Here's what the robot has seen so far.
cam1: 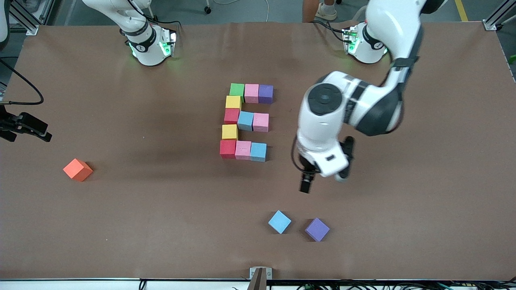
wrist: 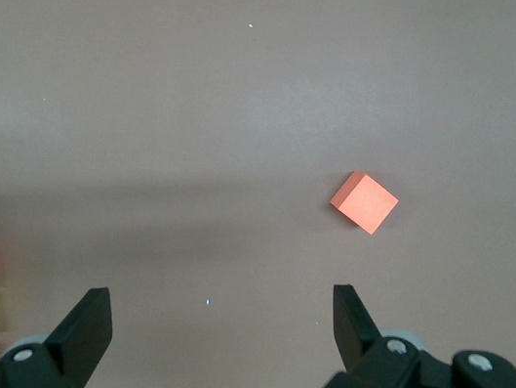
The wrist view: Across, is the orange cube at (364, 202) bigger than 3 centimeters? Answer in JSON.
{"answer": true}
